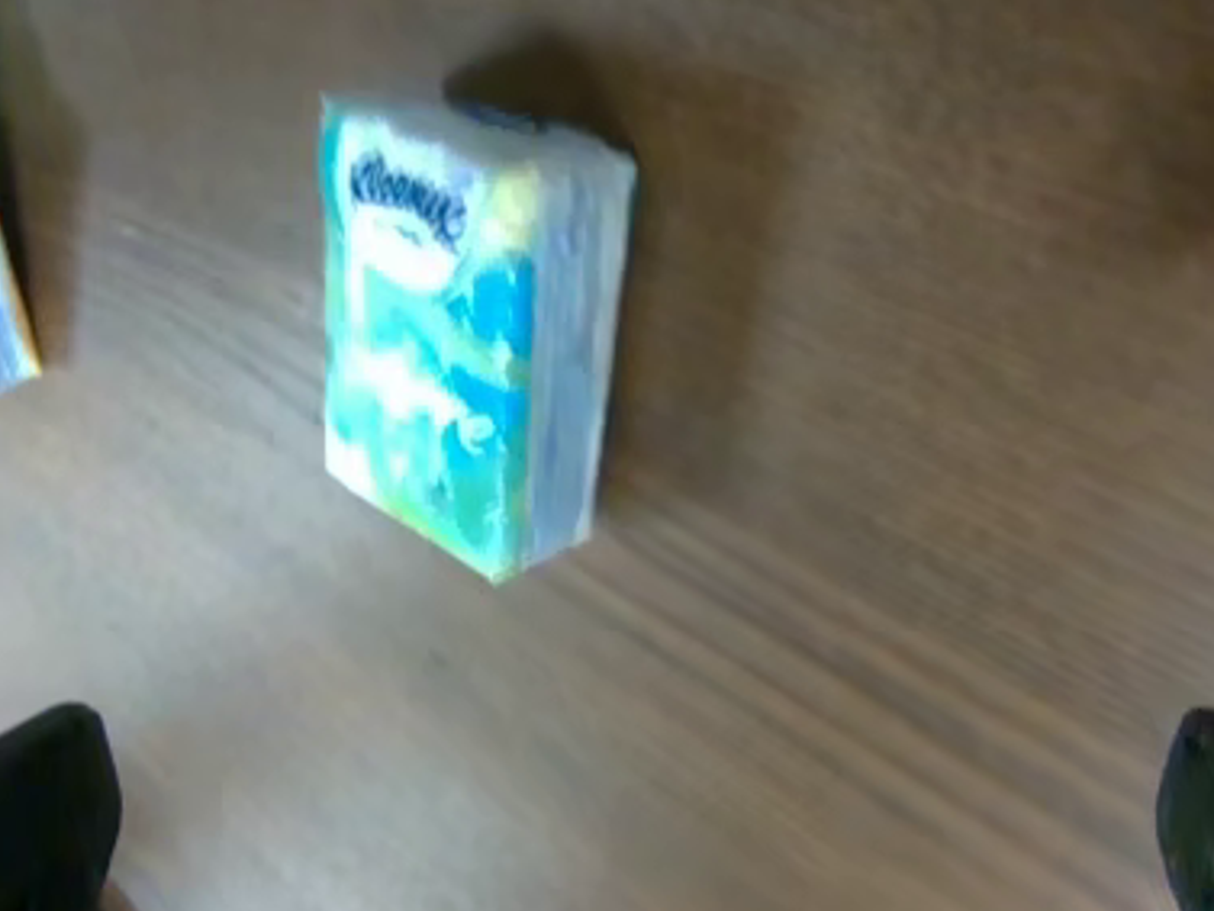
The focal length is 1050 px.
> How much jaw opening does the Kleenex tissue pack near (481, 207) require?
~2.0 inches.
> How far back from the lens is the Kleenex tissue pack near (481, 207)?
~6.2 inches.
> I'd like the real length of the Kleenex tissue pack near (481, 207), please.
~2.9 inches.
